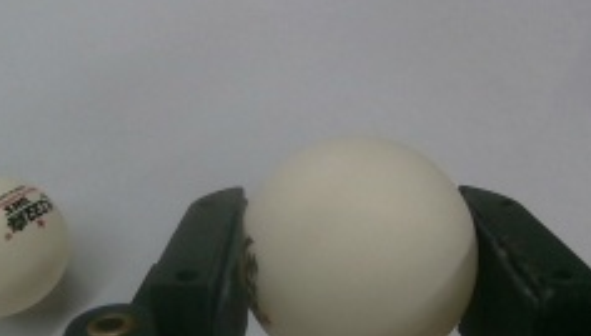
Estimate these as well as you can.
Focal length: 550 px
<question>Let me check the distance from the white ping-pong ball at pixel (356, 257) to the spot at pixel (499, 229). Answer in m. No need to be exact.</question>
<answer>about 0.02 metres</answer>
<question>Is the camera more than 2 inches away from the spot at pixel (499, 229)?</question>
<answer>yep</answer>
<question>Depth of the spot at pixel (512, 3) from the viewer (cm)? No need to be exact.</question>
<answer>about 30 centimetres</answer>
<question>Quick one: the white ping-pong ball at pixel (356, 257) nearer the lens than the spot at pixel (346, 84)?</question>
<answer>yep</answer>
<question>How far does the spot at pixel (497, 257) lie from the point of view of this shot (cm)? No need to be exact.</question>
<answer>about 7 centimetres</answer>
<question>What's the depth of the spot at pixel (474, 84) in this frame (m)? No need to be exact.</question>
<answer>about 0.26 metres</answer>
